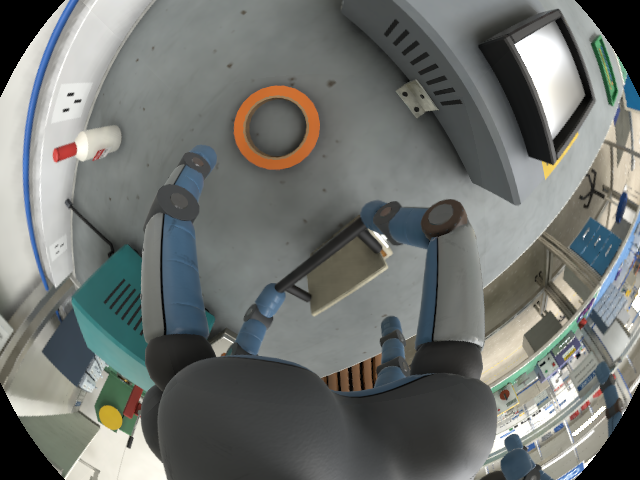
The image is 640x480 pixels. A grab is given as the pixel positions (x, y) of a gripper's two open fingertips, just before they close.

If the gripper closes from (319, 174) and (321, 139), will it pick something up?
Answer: No

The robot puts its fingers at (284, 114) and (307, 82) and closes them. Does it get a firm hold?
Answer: Yes

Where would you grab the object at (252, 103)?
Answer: [[278, 112], [283, 77]]

